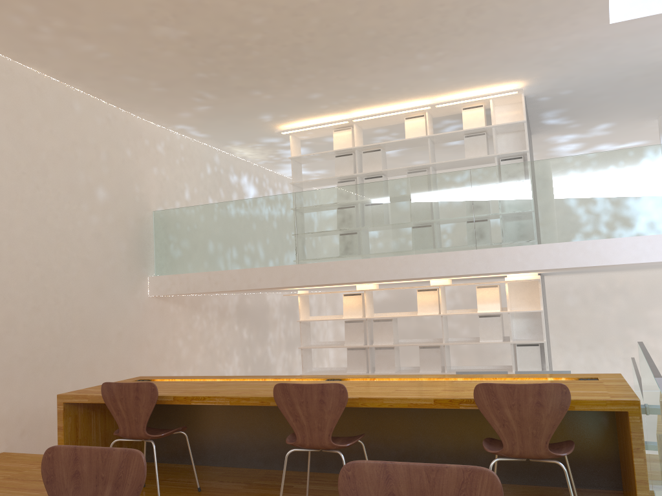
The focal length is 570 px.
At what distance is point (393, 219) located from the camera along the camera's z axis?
563cm

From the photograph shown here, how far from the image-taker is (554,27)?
4.95 metres

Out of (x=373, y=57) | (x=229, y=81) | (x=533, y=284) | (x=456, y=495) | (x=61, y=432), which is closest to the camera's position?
(x=456, y=495)

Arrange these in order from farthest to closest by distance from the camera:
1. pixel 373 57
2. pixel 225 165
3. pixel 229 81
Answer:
pixel 225 165
pixel 229 81
pixel 373 57

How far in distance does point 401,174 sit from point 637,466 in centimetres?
505

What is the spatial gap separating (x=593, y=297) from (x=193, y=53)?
770 cm

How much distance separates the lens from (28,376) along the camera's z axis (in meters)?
4.96

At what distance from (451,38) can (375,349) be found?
3.58 m

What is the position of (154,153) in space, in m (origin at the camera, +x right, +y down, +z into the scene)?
(-2.10, -1.13, 6.83)

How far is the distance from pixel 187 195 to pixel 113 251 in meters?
1.58

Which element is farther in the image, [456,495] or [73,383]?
[73,383]

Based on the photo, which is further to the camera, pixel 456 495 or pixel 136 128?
pixel 136 128

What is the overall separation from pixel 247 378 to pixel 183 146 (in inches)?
174

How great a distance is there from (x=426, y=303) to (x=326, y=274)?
4.92 feet

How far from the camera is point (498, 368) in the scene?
6.54 m

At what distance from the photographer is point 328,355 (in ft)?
37.3

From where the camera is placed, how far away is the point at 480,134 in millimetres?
6589

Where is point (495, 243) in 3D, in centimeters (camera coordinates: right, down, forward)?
(151, -4, 526)

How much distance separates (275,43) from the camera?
200 inches

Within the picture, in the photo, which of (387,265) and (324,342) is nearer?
(387,265)

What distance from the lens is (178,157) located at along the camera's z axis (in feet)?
23.8

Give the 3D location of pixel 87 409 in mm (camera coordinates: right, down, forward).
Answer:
(-1556, 1031, 3665)

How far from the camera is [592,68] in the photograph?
592cm
